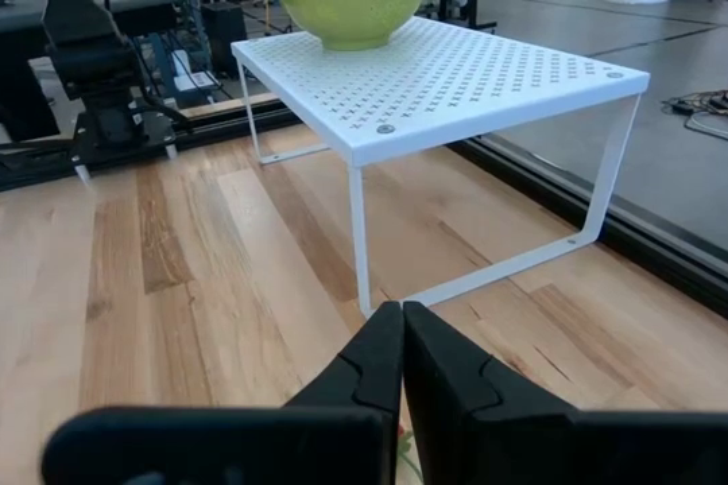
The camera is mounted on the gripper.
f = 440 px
To bring the tool in line with the green bowl at (352,24), nudge it left.
Aligning the fingers with the green bowl at (352,24), as seen in the wrist camera, takes a vertical move of 10.0 cm up.
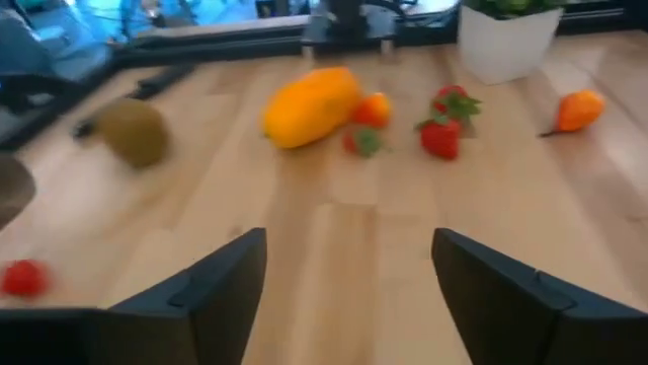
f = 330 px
To bring the tool in line with the red cherry at (25,283), nudge it left.
Aligning the fingers with the red cherry at (25,283), as seen in the wrist camera, takes a vertical move of 8.5 cm down.
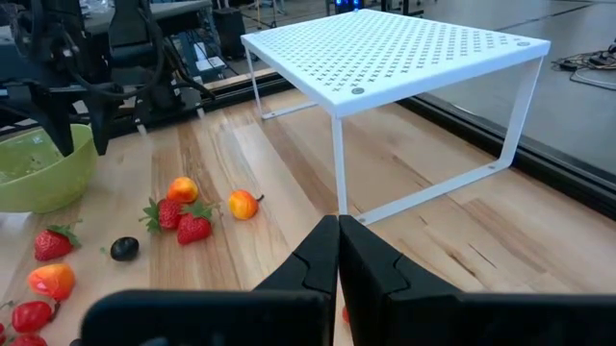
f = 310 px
To bring the tool in line with the white rack at (364,58), nudge it right.
Aligning the fingers with the white rack at (364,58), as seen in the wrist camera, takes a vertical move of 5.4 cm up.
